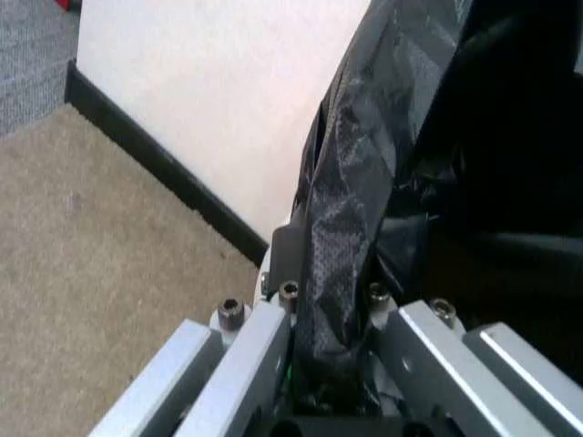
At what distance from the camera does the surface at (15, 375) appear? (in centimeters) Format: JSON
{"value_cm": 31.8}

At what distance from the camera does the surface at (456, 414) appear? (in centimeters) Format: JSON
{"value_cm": 6.5}

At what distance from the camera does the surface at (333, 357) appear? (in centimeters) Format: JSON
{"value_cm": 8.6}

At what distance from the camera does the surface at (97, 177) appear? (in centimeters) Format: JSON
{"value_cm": 47.9}

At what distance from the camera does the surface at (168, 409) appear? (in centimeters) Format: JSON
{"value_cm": 6.5}

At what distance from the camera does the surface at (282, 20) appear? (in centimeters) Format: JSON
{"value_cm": 38.8}

